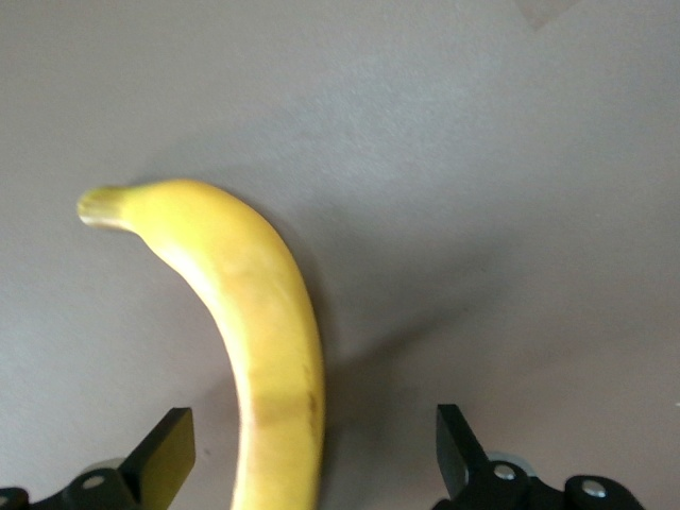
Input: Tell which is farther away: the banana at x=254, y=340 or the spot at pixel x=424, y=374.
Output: the spot at pixel x=424, y=374
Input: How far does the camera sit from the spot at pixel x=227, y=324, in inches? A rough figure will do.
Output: 6 in
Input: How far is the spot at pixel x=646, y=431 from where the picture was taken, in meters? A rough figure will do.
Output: 0.18 m
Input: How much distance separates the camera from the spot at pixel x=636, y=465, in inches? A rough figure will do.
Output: 7 in
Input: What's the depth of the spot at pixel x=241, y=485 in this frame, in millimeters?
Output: 163 mm
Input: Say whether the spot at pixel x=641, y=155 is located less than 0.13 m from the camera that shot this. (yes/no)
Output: no
